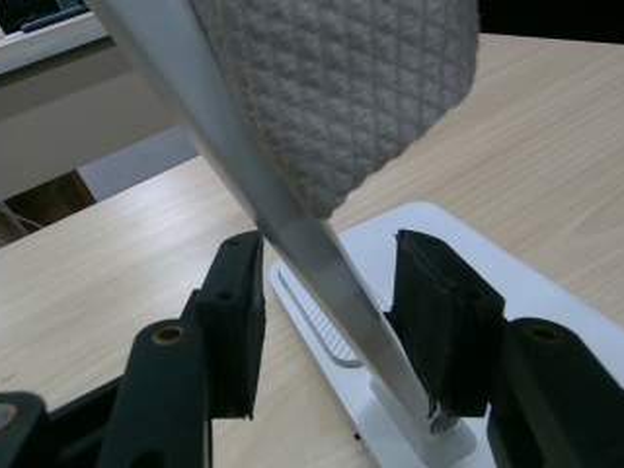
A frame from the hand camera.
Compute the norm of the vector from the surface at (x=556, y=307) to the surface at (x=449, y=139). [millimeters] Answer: 199 millimeters.
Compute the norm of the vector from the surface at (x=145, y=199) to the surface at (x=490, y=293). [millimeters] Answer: 402 millimeters.
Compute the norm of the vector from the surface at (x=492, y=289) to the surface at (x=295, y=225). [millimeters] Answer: 38 millimeters.
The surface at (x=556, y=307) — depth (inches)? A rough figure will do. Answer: 9 inches.
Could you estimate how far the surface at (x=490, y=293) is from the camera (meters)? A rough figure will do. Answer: 0.08 meters.
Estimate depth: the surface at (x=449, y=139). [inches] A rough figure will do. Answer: 15 inches.
